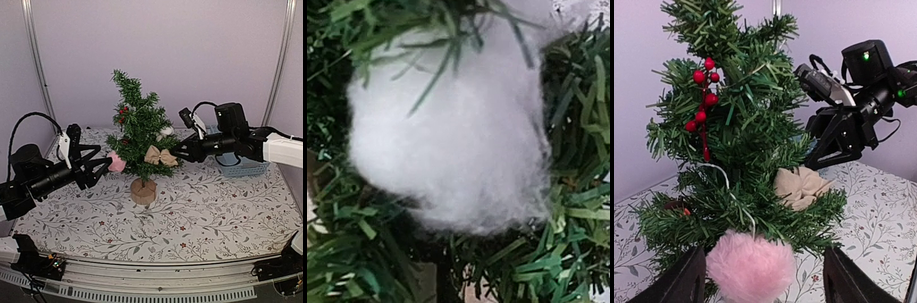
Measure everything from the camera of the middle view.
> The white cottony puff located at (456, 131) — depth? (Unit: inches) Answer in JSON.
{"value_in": 2.1}
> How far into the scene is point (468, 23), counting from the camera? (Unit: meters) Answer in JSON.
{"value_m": 0.052}
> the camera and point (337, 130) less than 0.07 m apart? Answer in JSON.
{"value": false}
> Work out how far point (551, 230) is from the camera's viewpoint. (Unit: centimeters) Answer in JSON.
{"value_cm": 8.6}
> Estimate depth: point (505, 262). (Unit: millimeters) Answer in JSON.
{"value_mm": 95}
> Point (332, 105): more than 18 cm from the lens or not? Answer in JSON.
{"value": false}
